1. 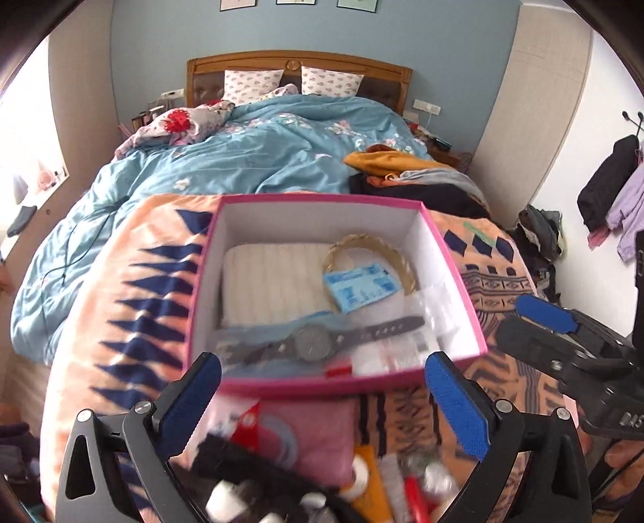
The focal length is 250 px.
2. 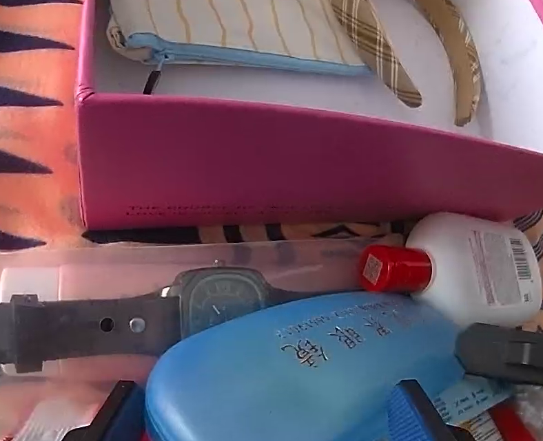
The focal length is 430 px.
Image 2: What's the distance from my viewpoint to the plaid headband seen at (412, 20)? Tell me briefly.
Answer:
It's 322 millimeters away.
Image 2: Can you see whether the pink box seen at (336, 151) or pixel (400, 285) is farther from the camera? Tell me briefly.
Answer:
Pixel (400, 285) is further away.
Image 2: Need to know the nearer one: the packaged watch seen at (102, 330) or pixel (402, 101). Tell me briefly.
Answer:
The packaged watch seen at (102, 330) sits closer.
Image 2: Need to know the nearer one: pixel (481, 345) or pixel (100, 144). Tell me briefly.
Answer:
Pretty sure it's pixel (100, 144).
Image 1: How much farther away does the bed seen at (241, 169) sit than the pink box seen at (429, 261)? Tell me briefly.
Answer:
314 millimeters, approximately.
